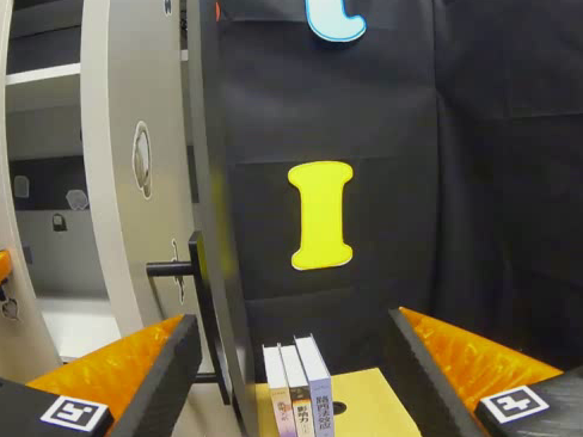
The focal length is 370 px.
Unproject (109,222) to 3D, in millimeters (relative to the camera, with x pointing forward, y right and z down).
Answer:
(156, -86, 5)

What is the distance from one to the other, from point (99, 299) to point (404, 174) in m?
0.74

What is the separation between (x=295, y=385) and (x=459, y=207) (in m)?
0.56

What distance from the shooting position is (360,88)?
2.395 feet

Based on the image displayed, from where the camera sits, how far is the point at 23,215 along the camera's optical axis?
60.0cm

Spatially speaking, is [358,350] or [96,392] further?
[358,350]

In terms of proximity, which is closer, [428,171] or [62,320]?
[62,320]

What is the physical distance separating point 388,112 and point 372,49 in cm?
16.7

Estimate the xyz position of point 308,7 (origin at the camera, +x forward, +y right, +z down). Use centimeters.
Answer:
(64.9, 4.0, -50.5)

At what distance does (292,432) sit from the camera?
539 millimetres

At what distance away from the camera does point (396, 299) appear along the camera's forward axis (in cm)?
90.5

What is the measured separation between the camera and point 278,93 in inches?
27.65

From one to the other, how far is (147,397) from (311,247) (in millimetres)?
755

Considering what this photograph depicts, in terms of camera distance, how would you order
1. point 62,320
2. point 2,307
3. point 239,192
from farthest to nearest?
point 239,192 > point 62,320 > point 2,307

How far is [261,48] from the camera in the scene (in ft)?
2.17

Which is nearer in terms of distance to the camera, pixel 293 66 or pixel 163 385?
pixel 163 385

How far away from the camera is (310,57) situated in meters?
0.69

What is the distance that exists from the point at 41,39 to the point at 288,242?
73.5cm

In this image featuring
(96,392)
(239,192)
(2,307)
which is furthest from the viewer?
(239,192)

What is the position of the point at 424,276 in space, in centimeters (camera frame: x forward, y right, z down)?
(89.8, 34.8, 18.3)

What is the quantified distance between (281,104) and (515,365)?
0.71 metres

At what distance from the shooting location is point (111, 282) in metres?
0.16

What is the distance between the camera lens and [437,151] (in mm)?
803
